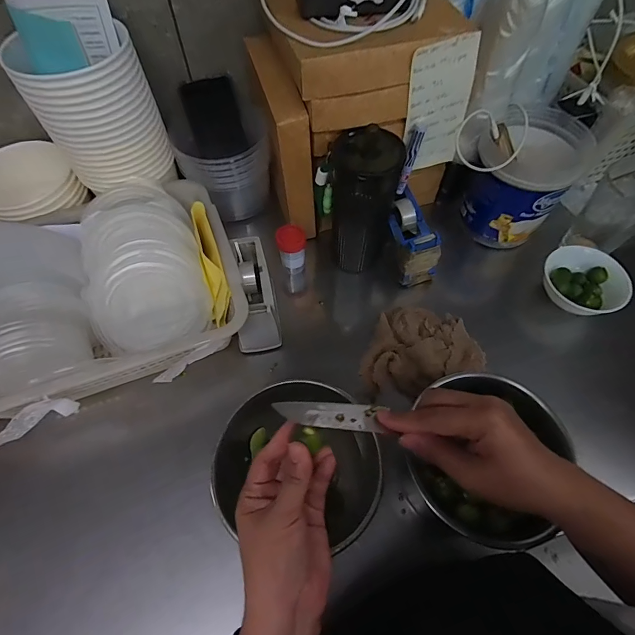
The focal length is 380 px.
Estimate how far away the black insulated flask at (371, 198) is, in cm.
52.3
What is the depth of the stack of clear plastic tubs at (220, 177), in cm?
62.3
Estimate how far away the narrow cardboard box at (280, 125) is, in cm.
54.6
